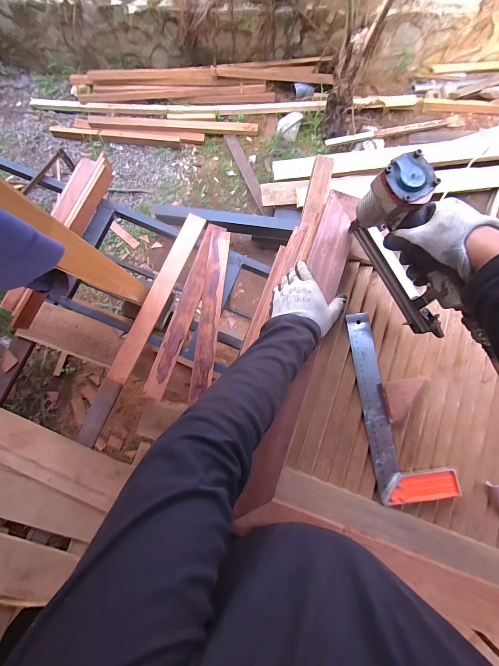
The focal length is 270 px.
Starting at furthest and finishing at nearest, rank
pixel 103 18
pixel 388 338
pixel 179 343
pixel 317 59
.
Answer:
pixel 317 59, pixel 103 18, pixel 179 343, pixel 388 338

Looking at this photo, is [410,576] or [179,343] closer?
[410,576]

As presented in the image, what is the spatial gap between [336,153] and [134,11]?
1685 mm

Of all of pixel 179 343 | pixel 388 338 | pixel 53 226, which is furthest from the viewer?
pixel 179 343

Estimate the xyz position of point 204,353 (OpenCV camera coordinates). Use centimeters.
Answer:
(-15.0, 5.7, 88.2)

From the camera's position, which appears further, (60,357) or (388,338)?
(60,357)

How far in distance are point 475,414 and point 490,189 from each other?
2479 millimetres

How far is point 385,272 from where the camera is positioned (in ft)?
1.477

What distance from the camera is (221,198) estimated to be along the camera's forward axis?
204.7 centimetres

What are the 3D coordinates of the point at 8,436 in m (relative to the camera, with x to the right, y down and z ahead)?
(-1.037, 0.434, 1.152)

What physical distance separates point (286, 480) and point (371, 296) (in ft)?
1.122

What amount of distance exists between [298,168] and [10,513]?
2547 millimetres

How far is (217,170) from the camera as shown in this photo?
206.3 cm

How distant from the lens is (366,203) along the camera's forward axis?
1.216 ft

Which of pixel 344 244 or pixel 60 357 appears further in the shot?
pixel 60 357

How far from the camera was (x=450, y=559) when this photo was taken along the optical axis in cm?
46.7

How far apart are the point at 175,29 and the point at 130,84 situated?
50.0 cm

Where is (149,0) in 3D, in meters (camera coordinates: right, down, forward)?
(-0.658, -2.202, 1.558)

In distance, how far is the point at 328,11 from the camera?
1649 mm

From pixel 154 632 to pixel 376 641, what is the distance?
158mm

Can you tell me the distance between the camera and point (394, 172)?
31.0cm

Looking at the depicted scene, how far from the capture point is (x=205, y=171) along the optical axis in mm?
2059

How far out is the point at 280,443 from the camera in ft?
1.476
